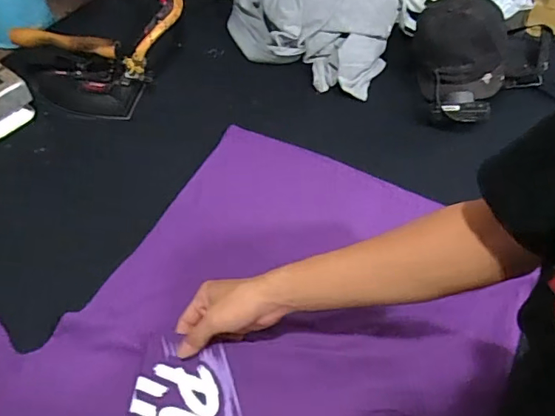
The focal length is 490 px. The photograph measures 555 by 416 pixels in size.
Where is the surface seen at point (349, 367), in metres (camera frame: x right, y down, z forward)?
(0.089, 0.187, 0.602)

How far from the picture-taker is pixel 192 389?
0.59 metres

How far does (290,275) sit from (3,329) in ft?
1.18

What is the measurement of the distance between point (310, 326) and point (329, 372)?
6.8 centimetres

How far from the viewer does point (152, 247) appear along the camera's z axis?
2.300 feet

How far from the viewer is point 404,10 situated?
974 millimetres

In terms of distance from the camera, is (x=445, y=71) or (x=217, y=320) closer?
(x=217, y=320)

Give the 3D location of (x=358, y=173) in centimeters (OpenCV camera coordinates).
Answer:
(13.1, -5.7, 76.6)

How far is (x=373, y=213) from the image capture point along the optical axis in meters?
0.73

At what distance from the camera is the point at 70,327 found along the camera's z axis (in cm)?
63.2

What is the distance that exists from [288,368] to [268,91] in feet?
1.65

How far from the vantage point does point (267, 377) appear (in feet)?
1.95

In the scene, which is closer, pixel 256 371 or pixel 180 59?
pixel 256 371

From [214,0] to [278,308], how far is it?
76.1cm

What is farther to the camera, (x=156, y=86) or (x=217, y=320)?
(x=156, y=86)

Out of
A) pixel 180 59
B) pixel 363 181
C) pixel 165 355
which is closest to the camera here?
pixel 165 355

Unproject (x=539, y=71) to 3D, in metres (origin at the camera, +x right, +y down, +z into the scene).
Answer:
(0.485, -0.252, 0.843)

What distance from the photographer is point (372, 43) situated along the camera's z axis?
0.89 metres

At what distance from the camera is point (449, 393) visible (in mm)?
579

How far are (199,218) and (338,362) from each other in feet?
0.92

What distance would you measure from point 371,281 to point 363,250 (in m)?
0.03

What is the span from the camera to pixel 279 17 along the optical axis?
874 mm

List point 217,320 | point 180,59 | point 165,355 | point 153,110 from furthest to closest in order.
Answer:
point 180,59 > point 153,110 > point 165,355 > point 217,320
